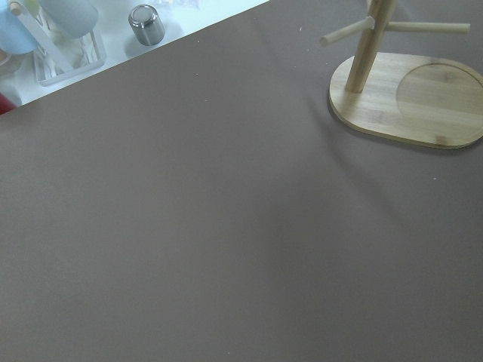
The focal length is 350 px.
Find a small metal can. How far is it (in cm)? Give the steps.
Pixel: (145, 22)
Opposite edges: (134, 31), (159, 19)
Size in pixels = sqrt((159 - 134)^2 + (31 - 19)^2) = 28 px
True size ≈ 5.6 cm
Distance from the camera = focal length * true size / size in pixels = 350 * 5.6 / 28 = 70.0 cm
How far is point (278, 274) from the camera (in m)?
0.423
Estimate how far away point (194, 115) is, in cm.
51.0
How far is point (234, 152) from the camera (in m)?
0.484
